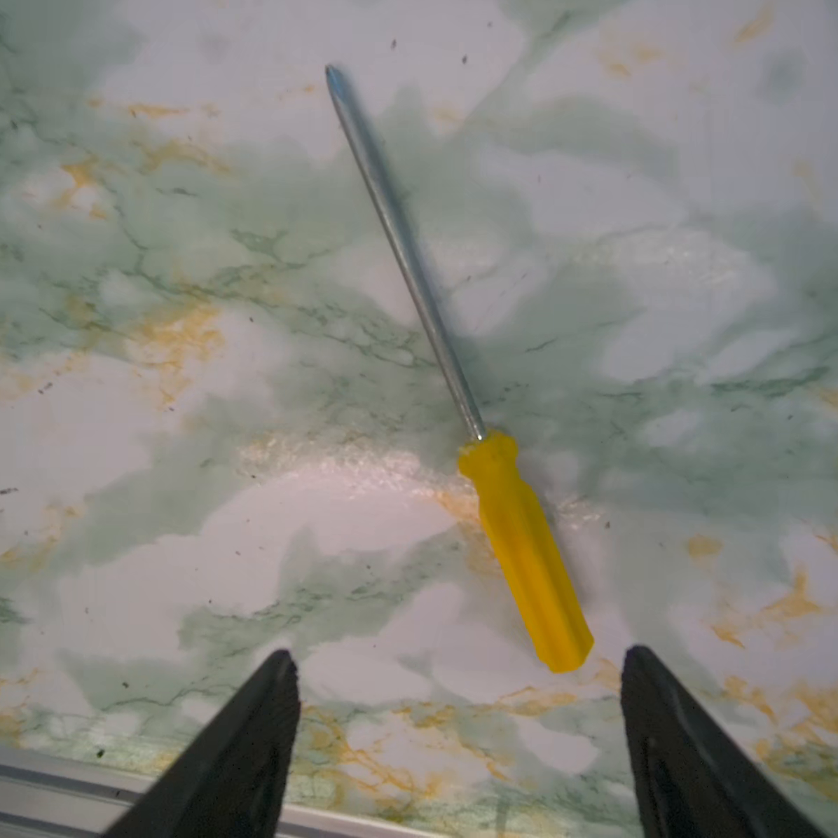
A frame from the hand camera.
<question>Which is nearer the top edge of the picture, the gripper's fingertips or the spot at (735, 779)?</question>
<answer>the gripper's fingertips</answer>
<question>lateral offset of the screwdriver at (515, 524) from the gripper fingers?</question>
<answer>2.3 cm to the right</answer>
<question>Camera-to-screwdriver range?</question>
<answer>12.8 cm</answer>
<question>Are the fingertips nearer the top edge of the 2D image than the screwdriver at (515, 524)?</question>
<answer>no</answer>
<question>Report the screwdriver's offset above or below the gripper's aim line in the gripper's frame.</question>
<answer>0.5 cm up</answer>
